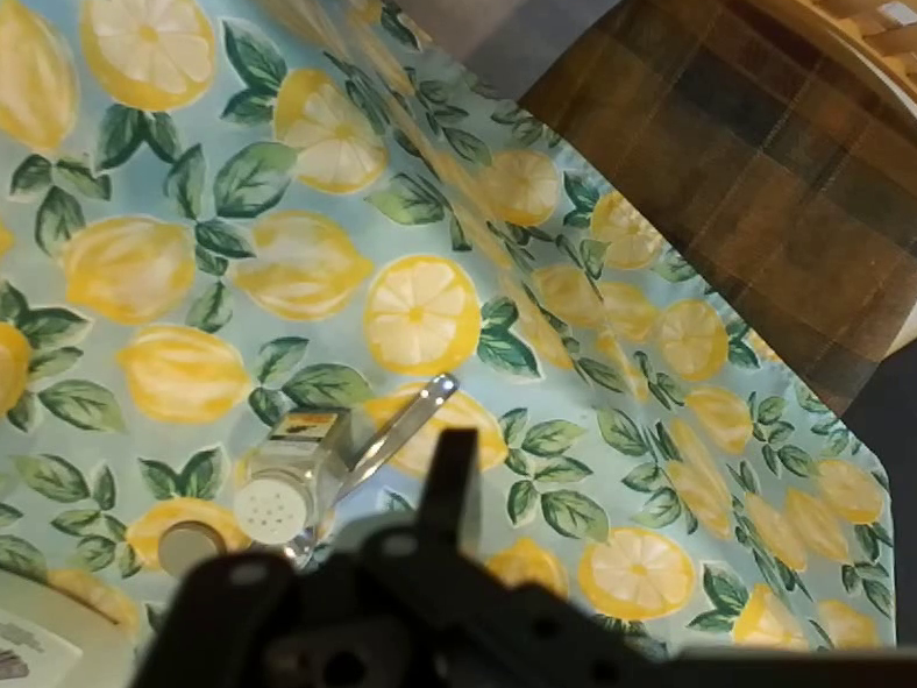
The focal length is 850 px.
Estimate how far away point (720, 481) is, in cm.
70.6
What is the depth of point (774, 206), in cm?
79.9
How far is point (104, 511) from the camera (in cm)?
57.8
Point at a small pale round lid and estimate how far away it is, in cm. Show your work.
Pixel: (272, 499)
Edge pixels: (248, 483), (298, 534)
Size in the image = √((298 - 248)² + (534 - 483)²) = 71 px
Actual size ≈ 3.8 cm
Distance from the camera = focal length × actual size / size in the image = 850 × 3.8 / 71 = 45.5 cm
